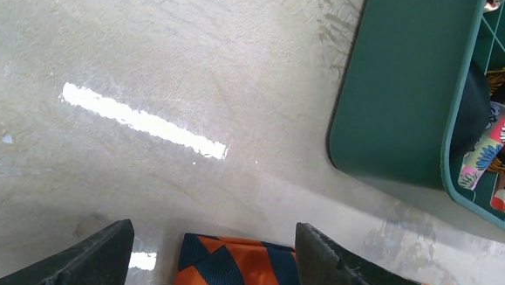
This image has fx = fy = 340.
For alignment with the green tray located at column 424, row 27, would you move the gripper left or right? right
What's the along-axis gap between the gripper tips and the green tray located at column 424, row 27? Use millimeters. about 110 millimeters
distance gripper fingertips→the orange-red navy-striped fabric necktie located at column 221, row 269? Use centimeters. about 3.8 centimeters
